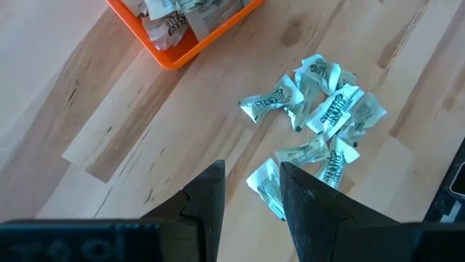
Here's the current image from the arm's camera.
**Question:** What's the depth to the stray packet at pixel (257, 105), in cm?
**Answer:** I'd estimate 22.8 cm.

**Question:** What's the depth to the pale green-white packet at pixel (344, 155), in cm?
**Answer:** I'd estimate 24.4 cm.

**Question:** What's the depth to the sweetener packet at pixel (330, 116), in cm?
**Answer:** I'd estimate 24.3 cm.

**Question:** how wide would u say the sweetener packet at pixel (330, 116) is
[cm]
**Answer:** 3.0 cm, roughly.

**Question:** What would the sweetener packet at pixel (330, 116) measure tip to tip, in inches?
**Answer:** close to 2.4 in

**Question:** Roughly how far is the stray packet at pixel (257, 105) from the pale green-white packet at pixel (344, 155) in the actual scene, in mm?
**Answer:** Around 107 mm.

